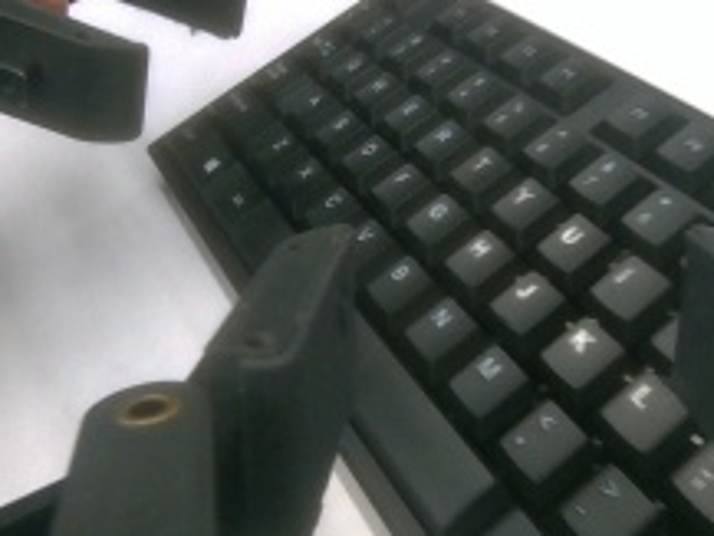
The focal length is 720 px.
In this image, the depth of the keyboard at <547, 244> is roughly 171 millimeters.
Of the point at <228, 198> and the point at <218, 373>, the lower depth value goes to the point at <218, 373>.
Looking through the camera, the point at <478, 189> is about 191 millimeters away.
Of the point at <498, 360> and the point at <314, 386>, the camera is closer to the point at <314, 386>.
The photo places the point at <54, 386> at a depth of 236 millimeters.
The distance from the camera to the point at <70, 251> is 275 millimeters.
A straight line from the keyboard at <547, 244> to the point at <228, 198> would be 107 millimeters long.
As the crow flies, the point at <218, 373> to the point at <478, 189> is 131 millimeters.
